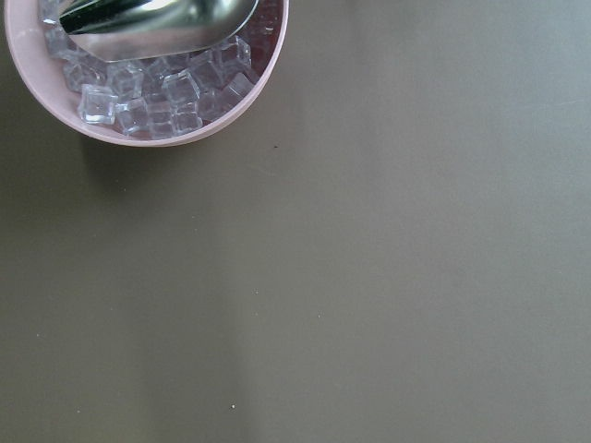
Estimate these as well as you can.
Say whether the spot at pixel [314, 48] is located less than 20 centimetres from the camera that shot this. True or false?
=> false
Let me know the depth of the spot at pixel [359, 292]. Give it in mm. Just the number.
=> 382
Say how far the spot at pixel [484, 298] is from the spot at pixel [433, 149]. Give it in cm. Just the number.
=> 14.1
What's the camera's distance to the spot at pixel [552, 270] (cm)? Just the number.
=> 38.1
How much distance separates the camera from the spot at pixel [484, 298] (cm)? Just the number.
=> 38.0
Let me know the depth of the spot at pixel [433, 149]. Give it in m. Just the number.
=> 0.386
